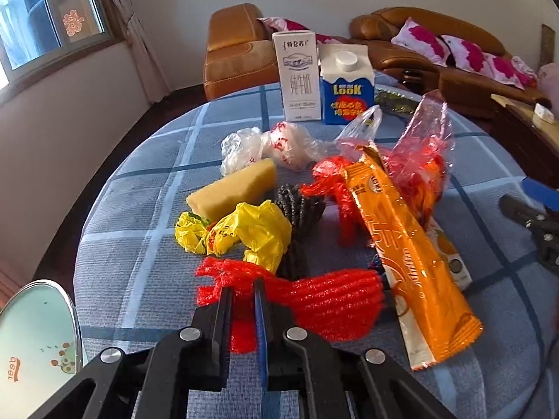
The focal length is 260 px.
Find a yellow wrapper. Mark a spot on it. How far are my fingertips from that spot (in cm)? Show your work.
Where the fingertips would meet: at (241, 289), depth ≈ 13.1 cm
Yellow wrapper: at (263, 229), depth ≈ 14.6 cm
Ahead = object depth - fingertip depth = 14.6 - 13.1 = 1.5 cm
Right of the fingertips ≈ 1.2 cm
Down from the fingertips ≈ -3.1 cm
Straight-line distance = sqrt(ahead^2 + right^2 + down^2) = sqrt(1.5^2 + 1.2^2 + (-3.1)^2) = 3.6 cm
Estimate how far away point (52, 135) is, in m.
1.13
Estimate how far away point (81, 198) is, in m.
1.38
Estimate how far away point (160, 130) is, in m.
0.41
